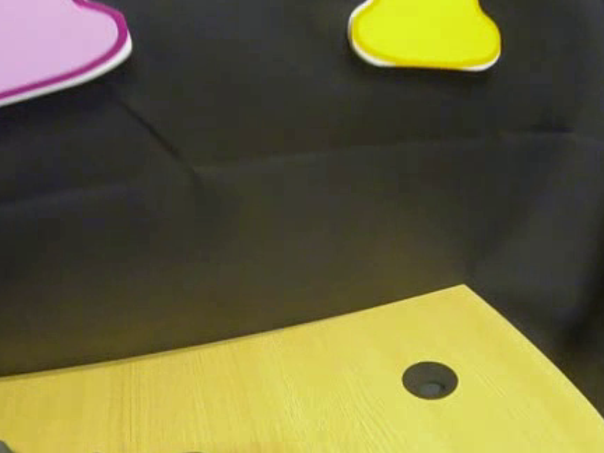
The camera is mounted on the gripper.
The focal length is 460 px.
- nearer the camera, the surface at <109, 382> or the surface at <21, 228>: The surface at <21, 228>
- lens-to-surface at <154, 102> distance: 11.2 in
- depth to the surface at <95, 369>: 16.3 in
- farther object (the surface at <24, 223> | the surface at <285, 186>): The surface at <285, 186>
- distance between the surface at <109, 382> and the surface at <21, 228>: 8.4 in
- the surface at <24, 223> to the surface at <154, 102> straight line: 5.7 in
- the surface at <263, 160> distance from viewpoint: 13.5 in
